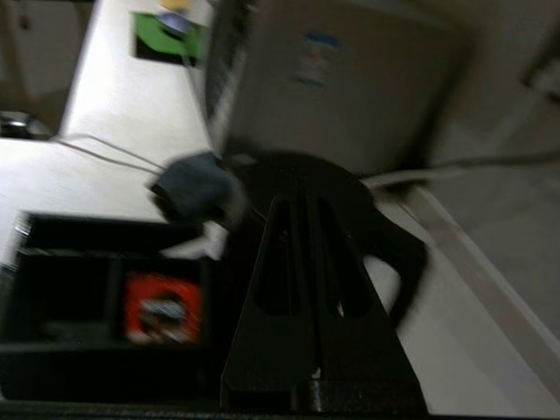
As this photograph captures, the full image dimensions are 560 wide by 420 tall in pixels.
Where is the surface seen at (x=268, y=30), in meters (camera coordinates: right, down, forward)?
(-0.014, -0.213, 0.446)

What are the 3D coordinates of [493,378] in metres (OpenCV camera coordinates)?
(0.245, 0.193, 0.431)

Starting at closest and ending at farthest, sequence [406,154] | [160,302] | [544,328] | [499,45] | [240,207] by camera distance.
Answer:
[240,207] → [160,302] → [544,328] → [499,45] → [406,154]

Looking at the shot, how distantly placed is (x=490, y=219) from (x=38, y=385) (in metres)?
0.566

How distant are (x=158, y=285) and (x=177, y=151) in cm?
31.7

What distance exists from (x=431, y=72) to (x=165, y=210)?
1.428 ft

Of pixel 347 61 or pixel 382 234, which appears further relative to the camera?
pixel 347 61

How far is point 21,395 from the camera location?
0.276 m

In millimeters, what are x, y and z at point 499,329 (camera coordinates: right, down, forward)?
(288, 158, 495)

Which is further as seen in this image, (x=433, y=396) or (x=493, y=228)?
(x=493, y=228)

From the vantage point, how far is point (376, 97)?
0.558 meters

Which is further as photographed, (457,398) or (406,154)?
(406,154)

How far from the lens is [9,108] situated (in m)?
1.455

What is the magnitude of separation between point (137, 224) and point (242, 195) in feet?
0.391

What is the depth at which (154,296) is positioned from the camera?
1.109 ft

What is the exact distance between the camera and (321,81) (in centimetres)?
51.2

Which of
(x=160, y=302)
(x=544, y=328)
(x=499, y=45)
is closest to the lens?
(x=160, y=302)

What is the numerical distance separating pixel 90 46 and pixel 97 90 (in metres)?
0.214

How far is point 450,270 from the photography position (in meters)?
0.561

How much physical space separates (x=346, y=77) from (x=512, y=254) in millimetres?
330

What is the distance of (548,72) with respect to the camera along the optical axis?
46.7 centimetres

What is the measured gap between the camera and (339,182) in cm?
34.4

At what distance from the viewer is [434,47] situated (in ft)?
1.759
